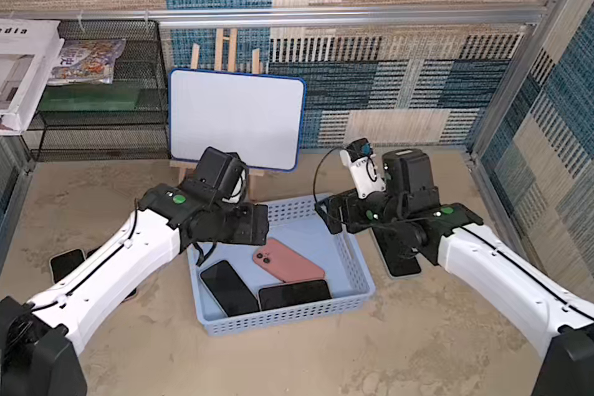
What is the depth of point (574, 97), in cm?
91.5
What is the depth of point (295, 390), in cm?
85.9
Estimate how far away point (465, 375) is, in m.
0.87
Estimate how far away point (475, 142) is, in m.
1.24
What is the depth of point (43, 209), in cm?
113.1
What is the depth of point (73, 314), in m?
0.46
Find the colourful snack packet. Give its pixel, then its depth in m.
(85, 60), 0.865 m
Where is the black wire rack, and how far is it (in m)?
(123, 118), 1.171 m
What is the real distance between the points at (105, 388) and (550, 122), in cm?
103.5
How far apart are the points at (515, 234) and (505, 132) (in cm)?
24.7
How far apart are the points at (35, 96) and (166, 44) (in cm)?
33.4
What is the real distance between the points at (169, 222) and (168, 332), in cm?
44.5
